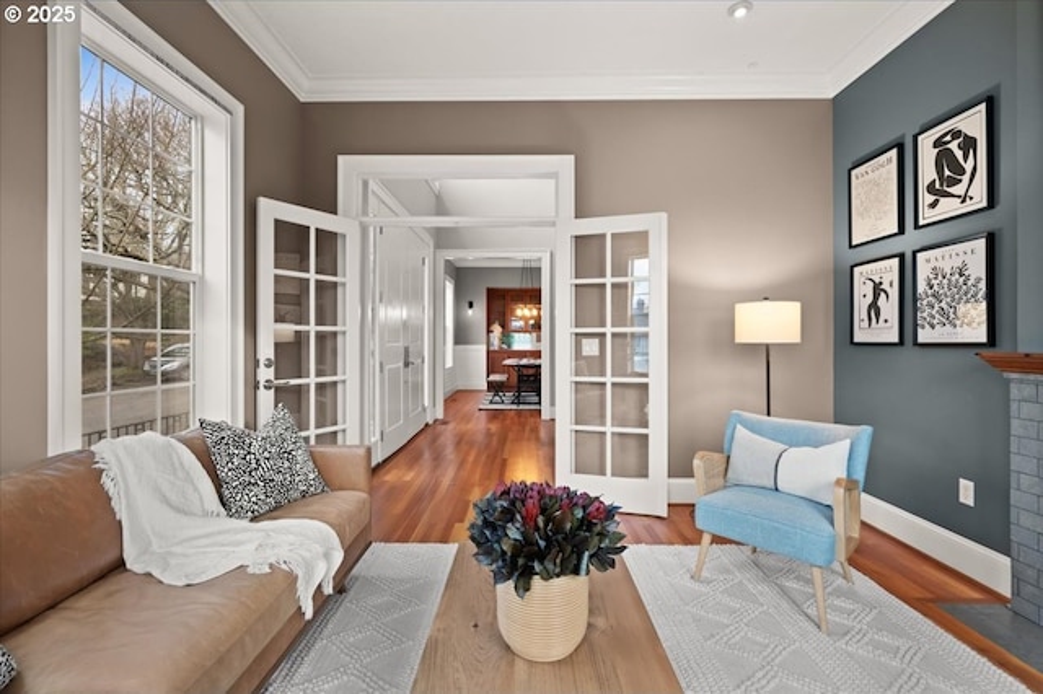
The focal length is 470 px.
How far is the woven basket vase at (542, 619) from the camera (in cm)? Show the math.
Opposite edges: (496, 618), (589, 618)
Real span ≈ 24.7 cm
Apparent span = 589 - 496 = 93 px
Depth = focal length · real span / apparent span = 470 · 24.7 / 93 = 124.8 cm
